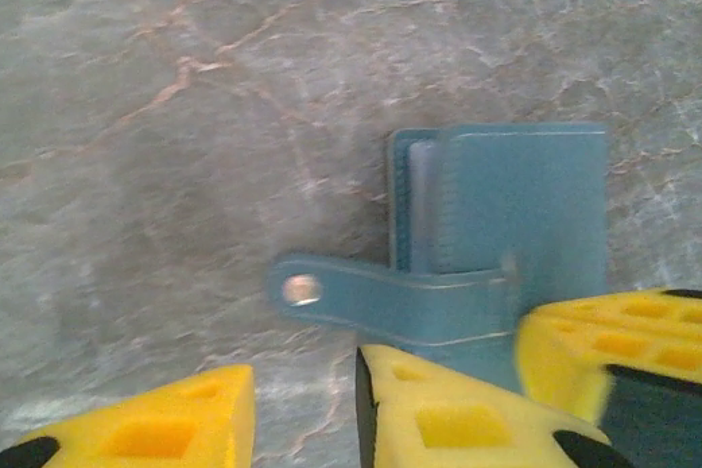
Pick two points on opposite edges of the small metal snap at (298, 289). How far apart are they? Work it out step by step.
Physical size ≈ 1.2 cm
Opposite edges: (282, 289), (320, 289)
Size in pixels = 320 − 282 = 38 px
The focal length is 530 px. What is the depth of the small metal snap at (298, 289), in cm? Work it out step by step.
Distance from the camera = focal length × physical size / size in pixels = 530 × 1.2 / 38 = 16.7 cm
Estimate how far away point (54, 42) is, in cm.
15.2
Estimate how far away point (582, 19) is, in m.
0.194
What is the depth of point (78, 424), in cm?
6.9
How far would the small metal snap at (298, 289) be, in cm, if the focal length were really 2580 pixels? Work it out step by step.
Distance from the camera = focal length × physical size / size in pixels = 2580 × 1.2 / 38 = 81.5 cm
